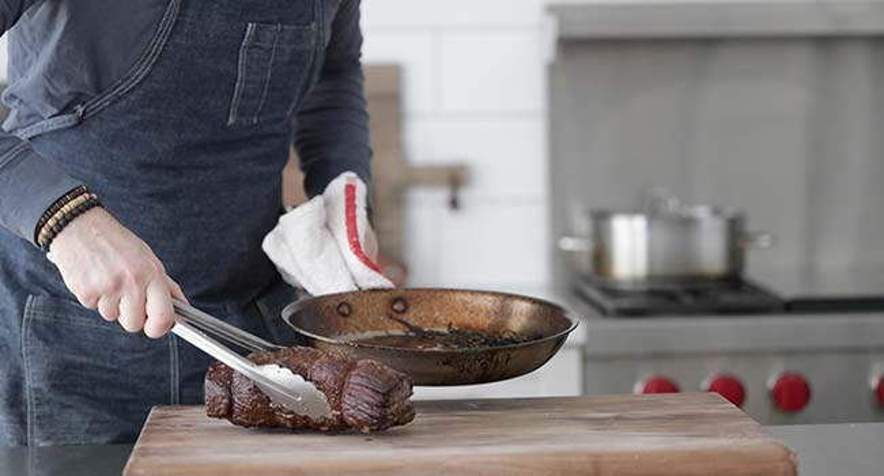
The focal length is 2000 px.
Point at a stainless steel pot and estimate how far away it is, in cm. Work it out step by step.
Position in the image: (665, 244)
Edges: (562, 249), (771, 241)
Size in the image = sqrt((771 - 562)^2 + (249 - 241)^2) = 209 px
Actual size: about 33.5 cm
Distance = focal length * actual size / size in the image = 2000 * 33.5 / 209 = 320.6 cm
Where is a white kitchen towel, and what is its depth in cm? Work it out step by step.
Position in the image: (327, 242)
Edges: (309, 293), (350, 174)
Size in the image = sqrt((350 - 309)^2 + (293 - 174)^2) = 126 px
Actual size: about 13.6 cm
Distance = focal length * actual size / size in the image = 2000 * 13.6 / 126 = 215.9 cm
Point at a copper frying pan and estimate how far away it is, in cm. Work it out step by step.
Position in the image: (435, 313)
Edges: (283, 316), (566, 337)
Size in the image = sqrt((566 - 283)^2 + (337 - 316)^2) = 284 px
Actual size: about 28.5 cm
Distance = focal length * actual size / size in the image = 2000 * 28.5 / 284 = 200.7 cm
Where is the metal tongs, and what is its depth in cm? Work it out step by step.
Position in the image: (259, 374)
Edges: (173, 303), (331, 415)
Size in the image = sqrt((331 - 173)^2 + (415 - 303)^2) = 194 px
Actual size: about 17.5 cm
Distance = focal length * actual size / size in the image = 2000 * 17.5 / 194 = 180.4 cm
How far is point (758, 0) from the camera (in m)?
3.397
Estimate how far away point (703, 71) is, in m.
3.487
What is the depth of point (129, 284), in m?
1.810
